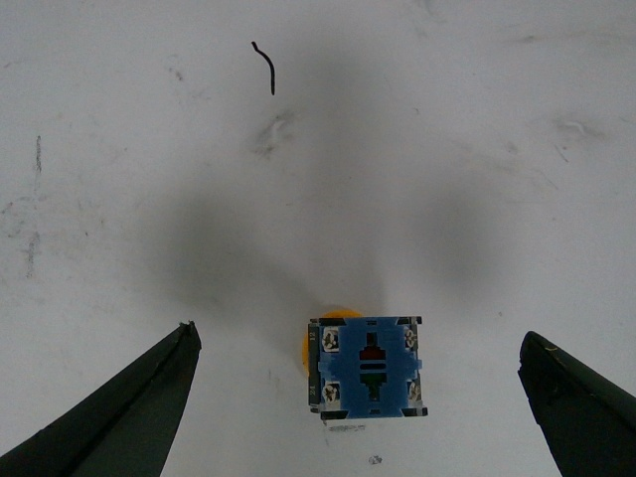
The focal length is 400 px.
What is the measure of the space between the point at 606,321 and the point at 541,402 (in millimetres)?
146

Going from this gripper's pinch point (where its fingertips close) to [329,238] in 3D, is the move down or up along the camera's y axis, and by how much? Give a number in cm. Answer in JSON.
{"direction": "up", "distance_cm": 2.4}

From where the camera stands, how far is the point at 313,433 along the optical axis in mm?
181

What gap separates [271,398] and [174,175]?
0.12m

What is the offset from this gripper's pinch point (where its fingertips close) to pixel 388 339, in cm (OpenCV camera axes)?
(1.2, 0.7, 1.7)

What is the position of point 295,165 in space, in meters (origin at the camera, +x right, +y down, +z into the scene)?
(-0.012, -0.041, 0.206)

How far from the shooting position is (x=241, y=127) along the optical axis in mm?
208

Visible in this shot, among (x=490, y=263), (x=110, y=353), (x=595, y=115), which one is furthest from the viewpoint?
(x=595, y=115)

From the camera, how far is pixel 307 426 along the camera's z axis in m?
0.18

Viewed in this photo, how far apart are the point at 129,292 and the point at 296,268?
3.15 inches

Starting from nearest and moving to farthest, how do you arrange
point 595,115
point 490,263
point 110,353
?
point 110,353 → point 490,263 → point 595,115

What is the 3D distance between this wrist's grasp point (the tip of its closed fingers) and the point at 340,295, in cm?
9.2

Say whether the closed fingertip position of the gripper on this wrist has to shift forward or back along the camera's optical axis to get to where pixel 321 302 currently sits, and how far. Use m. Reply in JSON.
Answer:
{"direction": "forward", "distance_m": 0.091}

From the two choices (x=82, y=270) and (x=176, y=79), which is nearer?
(x=82, y=270)

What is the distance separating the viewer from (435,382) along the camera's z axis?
188 millimetres

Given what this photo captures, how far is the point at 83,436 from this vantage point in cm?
6.3

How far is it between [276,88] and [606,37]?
0.20m

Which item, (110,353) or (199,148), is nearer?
(110,353)

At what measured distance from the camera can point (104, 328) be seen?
0.18 meters

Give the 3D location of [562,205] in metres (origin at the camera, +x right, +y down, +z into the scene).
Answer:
(0.132, -0.021, 0.212)

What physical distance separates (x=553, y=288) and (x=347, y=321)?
140 millimetres

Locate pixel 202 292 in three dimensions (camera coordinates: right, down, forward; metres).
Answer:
(-0.055, 0.023, 0.190)

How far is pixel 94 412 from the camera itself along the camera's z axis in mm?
68

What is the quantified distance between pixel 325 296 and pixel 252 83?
0.12m

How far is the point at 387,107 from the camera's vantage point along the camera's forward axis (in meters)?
0.22

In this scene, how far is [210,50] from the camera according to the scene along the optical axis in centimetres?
21.6
